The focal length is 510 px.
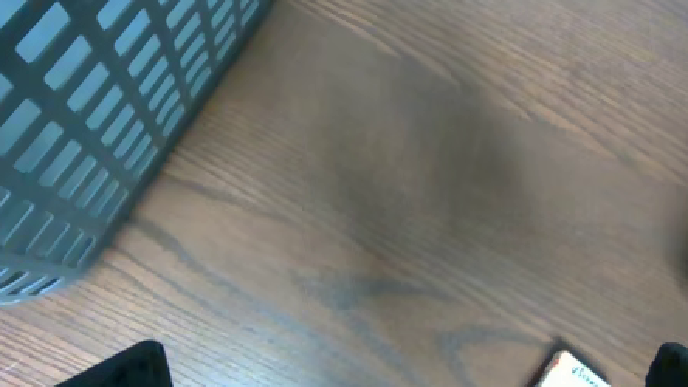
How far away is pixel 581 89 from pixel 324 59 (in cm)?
24.4

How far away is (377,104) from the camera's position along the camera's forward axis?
44.4 cm

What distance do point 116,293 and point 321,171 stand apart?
0.580 feet

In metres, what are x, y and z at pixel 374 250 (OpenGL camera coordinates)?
(0.025, -0.045, -0.404)

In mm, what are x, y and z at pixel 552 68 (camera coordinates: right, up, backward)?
(200, 120, -462)

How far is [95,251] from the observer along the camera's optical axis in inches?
14.76

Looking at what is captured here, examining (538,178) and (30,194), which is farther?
(538,178)

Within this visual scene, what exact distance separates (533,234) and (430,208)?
92mm

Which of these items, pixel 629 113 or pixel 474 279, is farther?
pixel 629 113

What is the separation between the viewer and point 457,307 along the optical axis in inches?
15.42

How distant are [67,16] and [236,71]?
231 mm

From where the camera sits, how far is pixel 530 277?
40.1 cm

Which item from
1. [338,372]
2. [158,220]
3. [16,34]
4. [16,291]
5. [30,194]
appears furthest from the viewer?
[158,220]

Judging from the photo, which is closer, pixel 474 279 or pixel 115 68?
pixel 115 68

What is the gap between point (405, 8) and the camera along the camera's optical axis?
1.561 ft

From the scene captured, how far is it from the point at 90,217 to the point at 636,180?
43.6cm

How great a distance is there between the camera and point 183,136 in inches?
16.85

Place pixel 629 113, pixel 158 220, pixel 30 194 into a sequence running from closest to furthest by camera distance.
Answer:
pixel 30 194
pixel 158 220
pixel 629 113

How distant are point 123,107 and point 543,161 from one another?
33.0 cm

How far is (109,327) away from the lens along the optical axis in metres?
0.383

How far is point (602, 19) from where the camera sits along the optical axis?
1.583 feet

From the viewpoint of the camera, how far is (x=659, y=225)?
0.418 metres

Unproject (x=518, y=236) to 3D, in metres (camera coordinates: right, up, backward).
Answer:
(0.147, -0.036, -0.411)
